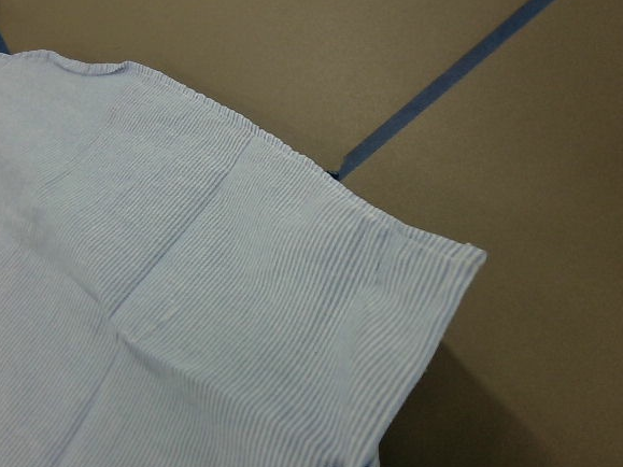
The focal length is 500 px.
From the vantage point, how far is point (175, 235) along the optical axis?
27.1 cm

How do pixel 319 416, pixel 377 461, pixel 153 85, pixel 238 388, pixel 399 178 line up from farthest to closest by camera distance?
pixel 153 85 → pixel 399 178 → pixel 238 388 → pixel 319 416 → pixel 377 461

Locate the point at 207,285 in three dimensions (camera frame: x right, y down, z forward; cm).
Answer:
(-5.2, 2.6, 24.9)

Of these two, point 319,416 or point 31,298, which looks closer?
point 319,416

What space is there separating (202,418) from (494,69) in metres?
0.225

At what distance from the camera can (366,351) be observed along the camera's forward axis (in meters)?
0.180

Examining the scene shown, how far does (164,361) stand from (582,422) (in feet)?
0.594

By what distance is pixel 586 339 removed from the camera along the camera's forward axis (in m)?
0.204

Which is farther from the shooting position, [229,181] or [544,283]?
[229,181]

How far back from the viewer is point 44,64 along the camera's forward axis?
0.373m

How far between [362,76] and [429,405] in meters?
0.180

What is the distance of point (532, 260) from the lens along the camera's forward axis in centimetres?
22.1

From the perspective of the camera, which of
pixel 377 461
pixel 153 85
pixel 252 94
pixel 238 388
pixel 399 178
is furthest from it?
pixel 153 85

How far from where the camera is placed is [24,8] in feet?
1.396

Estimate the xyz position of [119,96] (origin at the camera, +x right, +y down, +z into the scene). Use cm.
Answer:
(-13.0, -9.3, 33.6)

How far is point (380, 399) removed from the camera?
0.545 ft

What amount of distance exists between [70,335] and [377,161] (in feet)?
0.623

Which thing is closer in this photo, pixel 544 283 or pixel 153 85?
pixel 544 283

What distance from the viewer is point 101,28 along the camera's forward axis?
381 millimetres

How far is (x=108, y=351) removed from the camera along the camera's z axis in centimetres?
25.6

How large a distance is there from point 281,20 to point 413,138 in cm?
13.1

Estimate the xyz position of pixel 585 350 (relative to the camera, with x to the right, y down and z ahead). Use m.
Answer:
(0.111, 0.047, 0.202)

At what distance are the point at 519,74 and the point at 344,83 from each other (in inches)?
3.67
